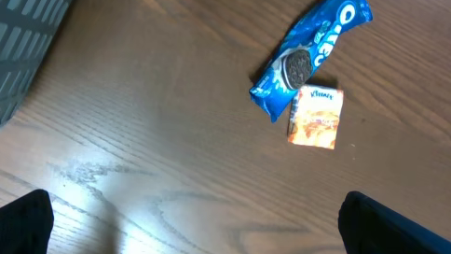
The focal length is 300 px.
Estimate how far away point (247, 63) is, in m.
0.37
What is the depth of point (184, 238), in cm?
38.4
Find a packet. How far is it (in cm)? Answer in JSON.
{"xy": [342, 12], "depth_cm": 33.7}
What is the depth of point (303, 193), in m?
0.40
